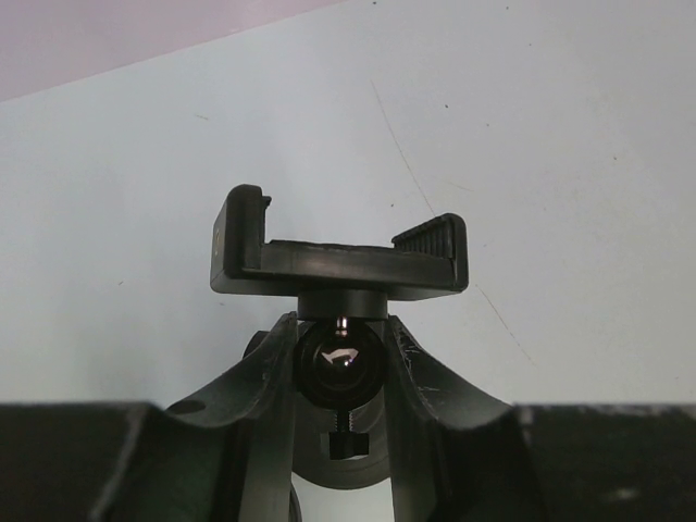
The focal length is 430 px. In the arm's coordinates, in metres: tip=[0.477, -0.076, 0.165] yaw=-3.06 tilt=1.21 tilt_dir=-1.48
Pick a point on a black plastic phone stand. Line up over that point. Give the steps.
Black plastic phone stand: at (337, 261)
Going straight down, the gripper lands at: (346, 314)
Error right in the image ≈ 0.000 m
Error up in the image ≈ 0.006 m
Image right, in the arm's axes = (cos(yaw), sin(yaw)) = (cos(-3.06), sin(-3.06)) = (-0.997, -0.082)
Image up, in the arm's axes = (-sin(yaw), cos(yaw)) = (0.082, -0.997)
Move = error right × image right + error up × image up = 0.000 × (-0.997, -0.082) + 0.006 × (0.082, -0.997) = (0.000, -0.006) m
New position = tip + move = (0.477, -0.076) + (0.000, -0.006) = (0.477, -0.082) m
Distance to move = √(0.000² + (-0.006)²) = 0.006 m
Lined up before moving (within 0.02 m)? 0.006 < 0.02, so yes
